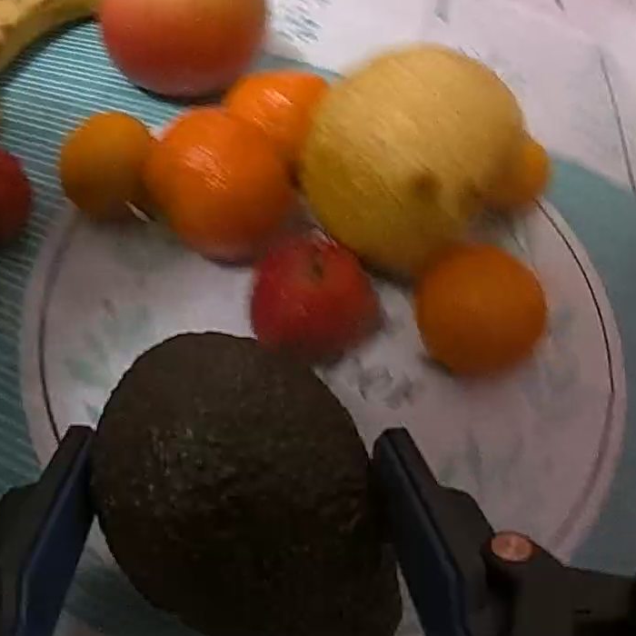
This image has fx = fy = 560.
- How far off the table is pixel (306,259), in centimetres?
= 2.7
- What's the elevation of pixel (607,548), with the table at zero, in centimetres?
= 0.0
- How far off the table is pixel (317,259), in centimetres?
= 2.7
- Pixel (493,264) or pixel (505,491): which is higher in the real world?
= pixel (493,264)
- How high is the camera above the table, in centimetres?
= 14.7
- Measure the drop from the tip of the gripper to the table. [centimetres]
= 1.7
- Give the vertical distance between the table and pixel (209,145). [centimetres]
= 3.9
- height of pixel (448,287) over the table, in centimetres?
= 2.8
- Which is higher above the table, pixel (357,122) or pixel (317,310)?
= pixel (357,122)
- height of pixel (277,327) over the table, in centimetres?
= 2.1
